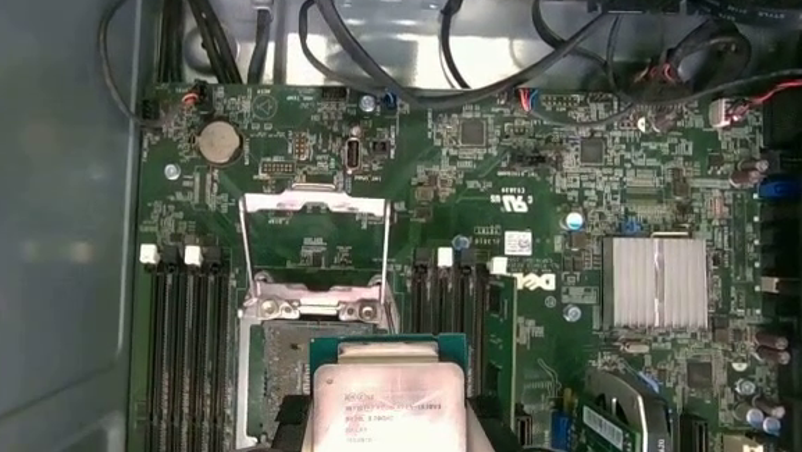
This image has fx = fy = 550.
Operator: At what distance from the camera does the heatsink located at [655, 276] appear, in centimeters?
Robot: It's 25.1 cm away.
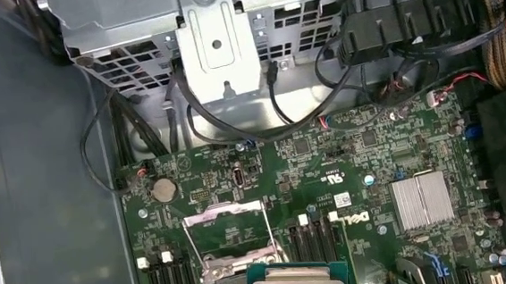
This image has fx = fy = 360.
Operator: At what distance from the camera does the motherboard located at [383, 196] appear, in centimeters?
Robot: It's 30.3 cm away.
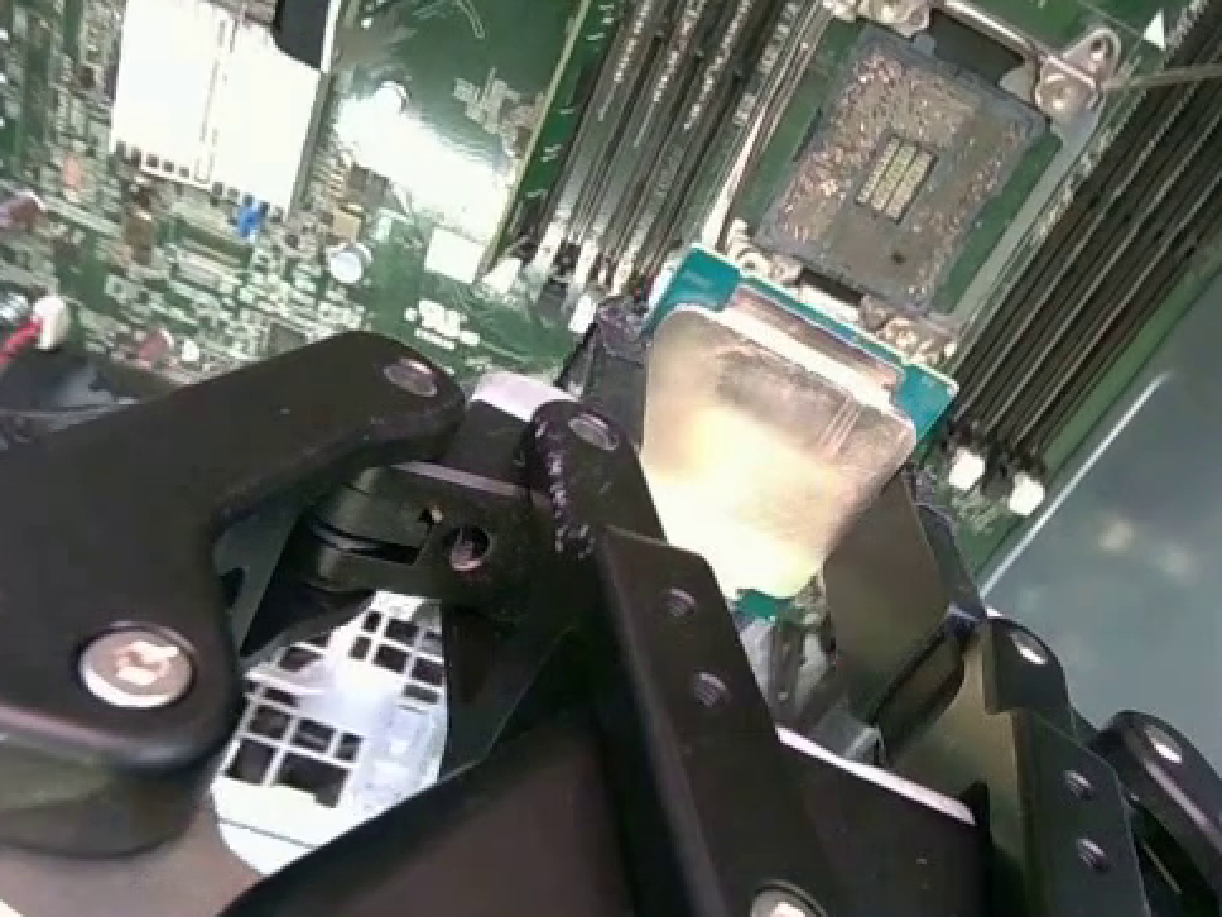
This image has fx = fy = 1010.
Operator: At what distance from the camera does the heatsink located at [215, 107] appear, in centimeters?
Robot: It's 23.8 cm away.
